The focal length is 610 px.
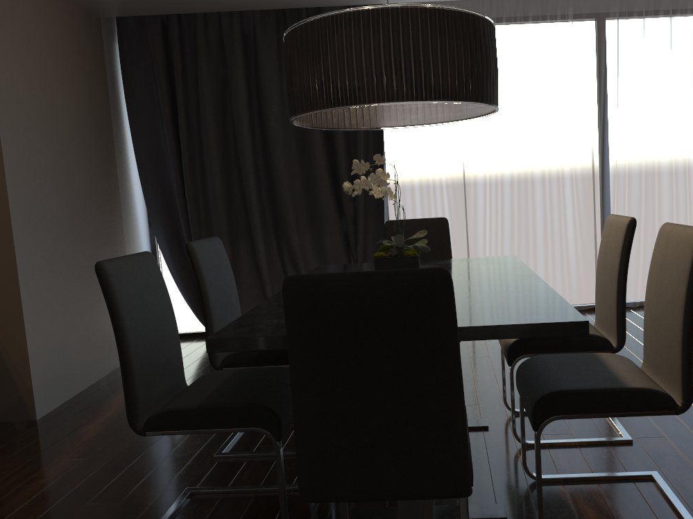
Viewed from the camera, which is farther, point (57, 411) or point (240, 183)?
point (240, 183)

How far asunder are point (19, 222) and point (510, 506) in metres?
2.92

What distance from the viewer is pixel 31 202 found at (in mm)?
3627

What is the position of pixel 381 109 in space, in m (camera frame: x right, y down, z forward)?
(0.13, -0.53, 2.13)

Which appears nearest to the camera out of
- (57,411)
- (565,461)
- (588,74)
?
(565,461)

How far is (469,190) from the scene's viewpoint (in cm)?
501

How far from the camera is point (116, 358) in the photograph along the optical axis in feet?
14.8

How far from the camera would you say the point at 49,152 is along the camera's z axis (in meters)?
3.84

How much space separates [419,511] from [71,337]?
2.72 metres

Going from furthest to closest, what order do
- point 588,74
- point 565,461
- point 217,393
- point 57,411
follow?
point 588,74, point 57,411, point 565,461, point 217,393

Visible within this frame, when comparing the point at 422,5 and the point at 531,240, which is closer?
the point at 422,5

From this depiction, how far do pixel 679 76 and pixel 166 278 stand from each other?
4629mm

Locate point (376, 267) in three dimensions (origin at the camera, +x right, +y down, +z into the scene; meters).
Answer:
(0.10, 0.03, 2.06)

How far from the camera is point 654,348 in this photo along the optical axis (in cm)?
201

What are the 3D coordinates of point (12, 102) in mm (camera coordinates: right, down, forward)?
(-1791, -851, 3505)

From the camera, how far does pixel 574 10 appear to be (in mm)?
4807

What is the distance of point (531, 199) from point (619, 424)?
8.81 ft

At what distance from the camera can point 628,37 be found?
484 centimetres

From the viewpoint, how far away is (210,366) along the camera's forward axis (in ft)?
14.3

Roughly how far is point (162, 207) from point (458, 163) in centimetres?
242

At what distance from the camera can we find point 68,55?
413cm

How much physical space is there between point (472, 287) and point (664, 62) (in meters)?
3.78
